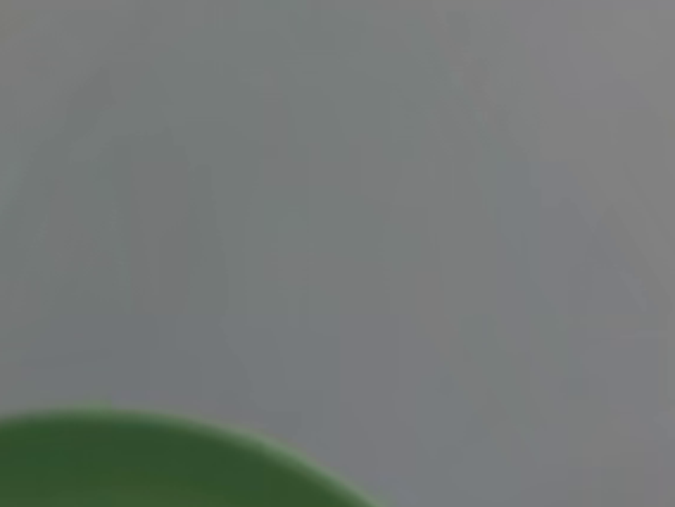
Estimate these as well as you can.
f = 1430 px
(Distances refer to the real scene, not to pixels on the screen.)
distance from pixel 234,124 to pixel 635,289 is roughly 17.7 centimeters
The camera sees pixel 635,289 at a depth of 57.2 centimeters.
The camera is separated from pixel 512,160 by 58.9 centimeters.
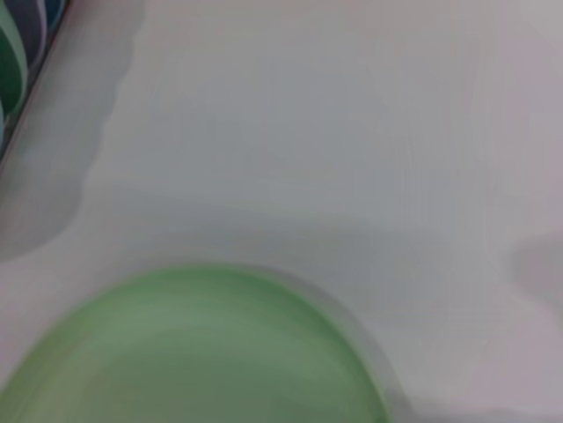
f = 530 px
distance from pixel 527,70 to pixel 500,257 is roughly 12.1 centimeters
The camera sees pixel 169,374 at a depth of 29.3 centimeters.
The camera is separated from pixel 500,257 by 29.1 centimeters.
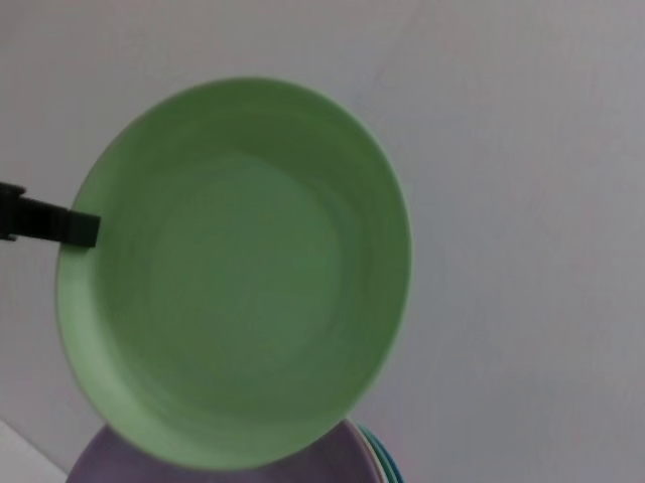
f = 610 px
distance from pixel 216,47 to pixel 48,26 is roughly 20.4 centimeters
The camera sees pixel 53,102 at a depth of 70.1 centimeters.
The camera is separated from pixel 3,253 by 66.6 centimeters.
